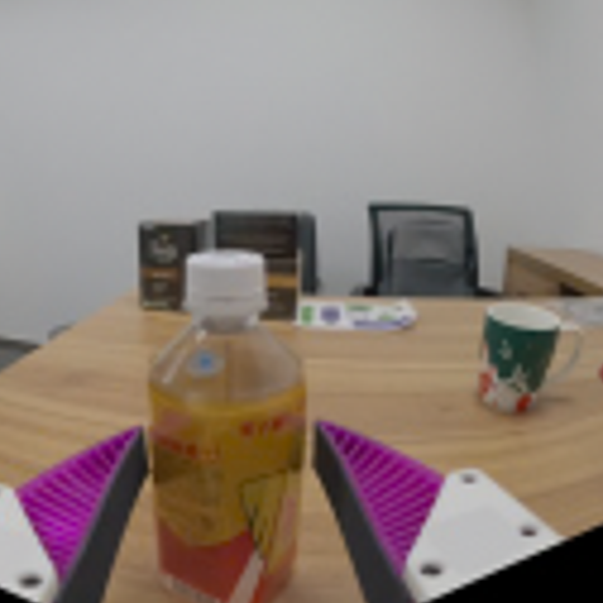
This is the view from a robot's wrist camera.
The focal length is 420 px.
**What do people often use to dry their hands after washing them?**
A towel

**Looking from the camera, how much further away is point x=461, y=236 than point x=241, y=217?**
87.0 cm

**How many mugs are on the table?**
One mug

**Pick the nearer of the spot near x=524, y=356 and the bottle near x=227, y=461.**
the bottle

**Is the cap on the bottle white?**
Yes, the bottle has a white cap.

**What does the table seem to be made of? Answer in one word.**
Wood

